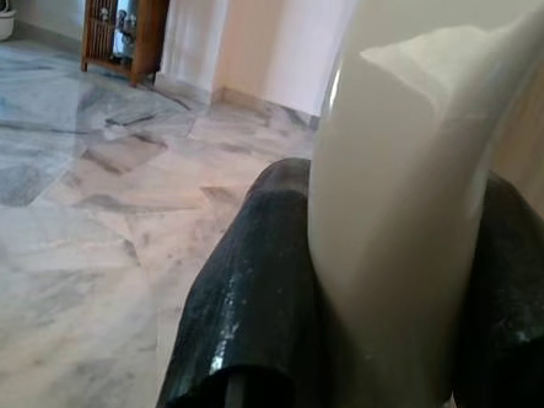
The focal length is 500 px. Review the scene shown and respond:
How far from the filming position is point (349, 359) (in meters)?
0.07

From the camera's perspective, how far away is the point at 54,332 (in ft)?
3.59

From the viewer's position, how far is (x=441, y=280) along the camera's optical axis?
5.9 centimetres

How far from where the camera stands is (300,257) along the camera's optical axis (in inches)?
2.55

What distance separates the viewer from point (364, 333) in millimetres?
63

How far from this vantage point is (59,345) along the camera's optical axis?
3.490 ft

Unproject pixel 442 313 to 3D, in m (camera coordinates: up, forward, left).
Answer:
(-0.014, 0.062, -0.021)

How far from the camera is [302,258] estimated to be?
65mm

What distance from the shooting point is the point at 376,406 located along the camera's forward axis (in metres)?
0.07

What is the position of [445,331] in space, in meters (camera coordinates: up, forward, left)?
(-0.016, 0.063, -0.022)

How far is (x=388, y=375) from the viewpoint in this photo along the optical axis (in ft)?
0.21

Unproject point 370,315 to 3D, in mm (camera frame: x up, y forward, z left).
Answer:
(-14, 62, -12)
